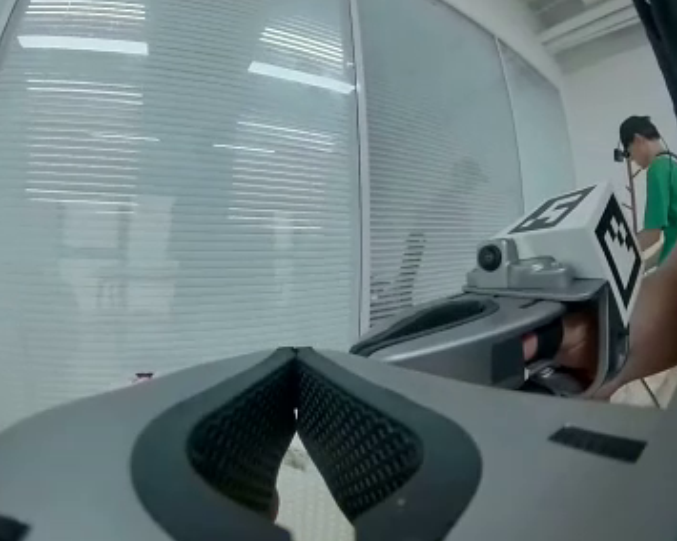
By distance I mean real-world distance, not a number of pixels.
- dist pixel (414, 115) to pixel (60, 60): 112.8 cm
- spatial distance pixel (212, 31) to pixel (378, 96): 57.6 cm
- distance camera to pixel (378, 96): 86.5 cm
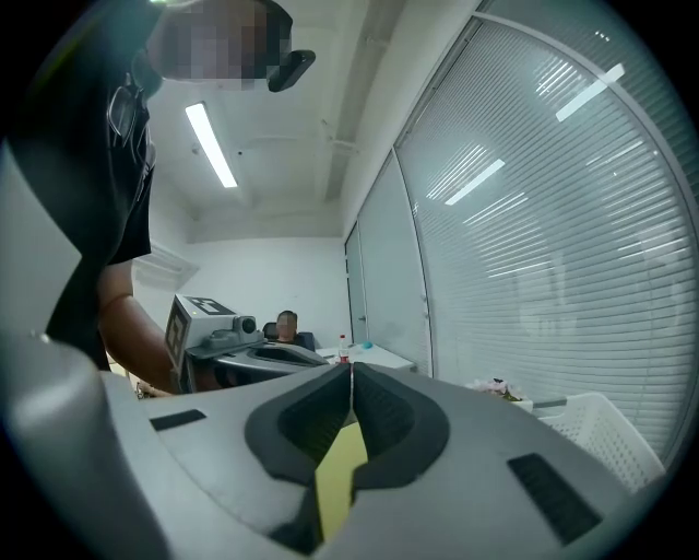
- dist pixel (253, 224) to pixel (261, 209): 34.5 cm
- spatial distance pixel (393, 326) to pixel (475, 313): 73.1 cm
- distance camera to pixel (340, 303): 274.9 cm
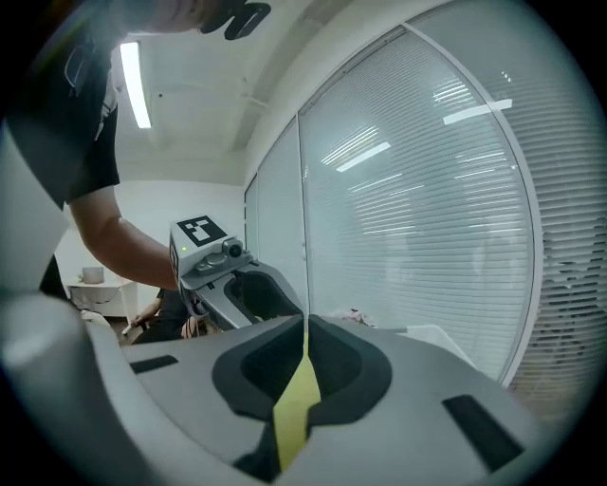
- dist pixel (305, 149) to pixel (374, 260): 89.3 cm
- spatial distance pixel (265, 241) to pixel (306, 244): 81.8 cm
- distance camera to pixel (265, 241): 162.6 cm
